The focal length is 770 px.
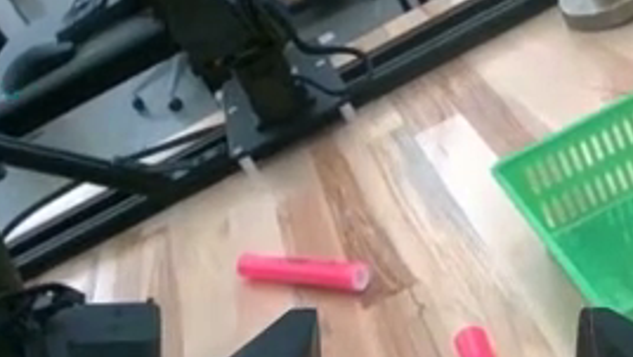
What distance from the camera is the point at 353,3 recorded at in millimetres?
3544

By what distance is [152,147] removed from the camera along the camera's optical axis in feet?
2.816

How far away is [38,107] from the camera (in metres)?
1.158

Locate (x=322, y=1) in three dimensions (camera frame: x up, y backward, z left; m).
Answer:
(0.814, -3.565, -0.034)

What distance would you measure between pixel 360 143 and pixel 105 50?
606 millimetres

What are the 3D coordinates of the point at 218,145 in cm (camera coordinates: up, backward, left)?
(3.2, -77.3, 9.6)

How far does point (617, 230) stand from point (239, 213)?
0.341 meters

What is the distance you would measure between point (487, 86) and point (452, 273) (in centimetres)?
23.6

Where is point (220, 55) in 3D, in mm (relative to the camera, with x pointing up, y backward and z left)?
(109, -693, 84)

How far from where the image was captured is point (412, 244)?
518 mm

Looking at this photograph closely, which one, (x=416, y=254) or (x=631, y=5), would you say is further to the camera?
(x=631, y=5)

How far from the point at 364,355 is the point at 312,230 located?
0.162 metres

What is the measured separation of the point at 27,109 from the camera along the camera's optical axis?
45.51 inches

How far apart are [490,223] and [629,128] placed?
11.0cm

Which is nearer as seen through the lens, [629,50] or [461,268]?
[461,268]

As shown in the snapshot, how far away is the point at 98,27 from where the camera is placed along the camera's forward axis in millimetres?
1218

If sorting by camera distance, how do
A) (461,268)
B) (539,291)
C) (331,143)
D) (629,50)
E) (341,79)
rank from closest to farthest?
1. (539,291)
2. (461,268)
3. (629,50)
4. (331,143)
5. (341,79)

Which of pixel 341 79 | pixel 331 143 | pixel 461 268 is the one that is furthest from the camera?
pixel 341 79

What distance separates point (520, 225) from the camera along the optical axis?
1.577 ft

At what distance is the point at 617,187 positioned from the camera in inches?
17.52

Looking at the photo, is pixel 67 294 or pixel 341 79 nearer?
pixel 67 294

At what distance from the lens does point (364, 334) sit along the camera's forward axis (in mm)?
466

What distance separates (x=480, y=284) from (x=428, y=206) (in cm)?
10.6
